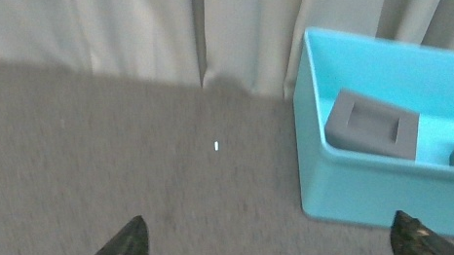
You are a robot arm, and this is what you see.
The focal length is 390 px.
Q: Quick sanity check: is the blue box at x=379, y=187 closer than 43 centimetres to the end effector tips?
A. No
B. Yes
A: B
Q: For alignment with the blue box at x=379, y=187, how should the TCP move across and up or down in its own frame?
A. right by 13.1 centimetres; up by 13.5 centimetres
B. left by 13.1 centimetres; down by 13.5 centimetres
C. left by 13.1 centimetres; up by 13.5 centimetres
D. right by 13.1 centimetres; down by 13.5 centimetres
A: D
